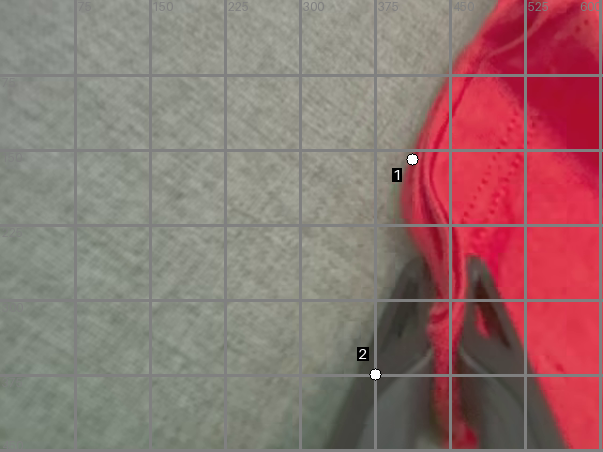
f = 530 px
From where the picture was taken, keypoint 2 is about 7.5 centimetres away.
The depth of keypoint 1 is 10.9 centimetres.
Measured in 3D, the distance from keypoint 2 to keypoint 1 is 5.0 centimetres.
